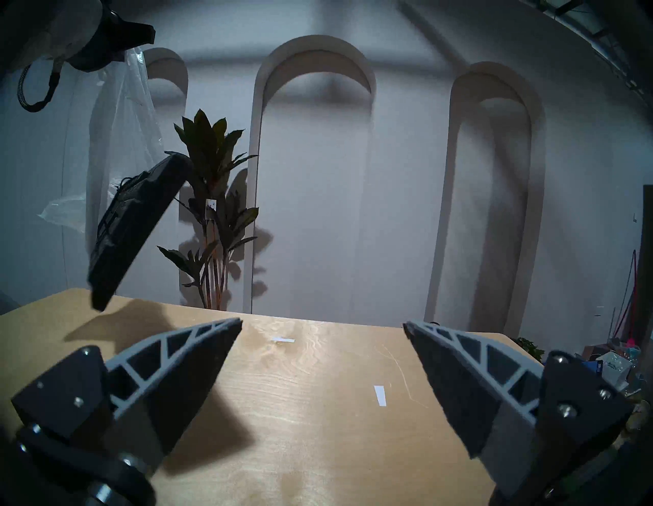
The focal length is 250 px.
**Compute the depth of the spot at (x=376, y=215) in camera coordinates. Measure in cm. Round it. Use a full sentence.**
The z-distance from the camera to the spot at (x=376, y=215) is 162 centimeters.

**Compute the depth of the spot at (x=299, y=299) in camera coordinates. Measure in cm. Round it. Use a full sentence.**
The z-distance from the camera to the spot at (x=299, y=299) is 192 centimeters.

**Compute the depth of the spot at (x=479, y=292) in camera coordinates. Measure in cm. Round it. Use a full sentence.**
The z-distance from the camera to the spot at (x=479, y=292) is 186 centimeters.

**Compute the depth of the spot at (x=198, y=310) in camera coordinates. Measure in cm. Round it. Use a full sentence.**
The z-distance from the camera to the spot at (x=198, y=310) is 59 centimeters.

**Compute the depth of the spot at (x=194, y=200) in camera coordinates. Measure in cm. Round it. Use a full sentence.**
The z-distance from the camera to the spot at (x=194, y=200) is 154 centimeters.

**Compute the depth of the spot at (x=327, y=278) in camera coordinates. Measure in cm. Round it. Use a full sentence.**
The z-distance from the camera to the spot at (x=327, y=278) is 188 centimeters.

